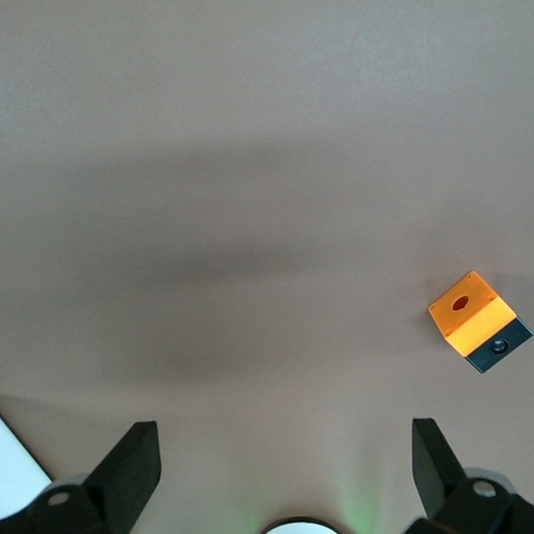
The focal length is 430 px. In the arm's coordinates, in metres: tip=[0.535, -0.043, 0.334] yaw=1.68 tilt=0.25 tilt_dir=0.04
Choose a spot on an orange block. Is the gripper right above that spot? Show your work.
Orange block: pixel (473, 317)
Spot straight below the gripper: (306, 215)
Offset right in the image: about 0.173 m
Offset up in the image: about -0.092 m
Image right, in the arm's axes = (cos(yaw), sin(yaw)) = (cos(1.68), sin(1.68)) = (-0.109, 0.994)
Image up, in the arm's axes = (-sin(yaw), cos(yaw)) = (-0.994, -0.109)
Move = offset right * image right + offset up * image up = 0.173 * (-0.109, 0.994) + (-0.092) * (-0.994, -0.109) = (0.073, 0.182) m
Target = tip + move = (0.535, -0.043) + (0.073, 0.182) = (0.608, 0.139) m
Length of the move = sqrt(0.073^2 + 0.182^2) = 0.196 m
Lined up (within 0.02 m)? 0.196 >= 0.02, so no
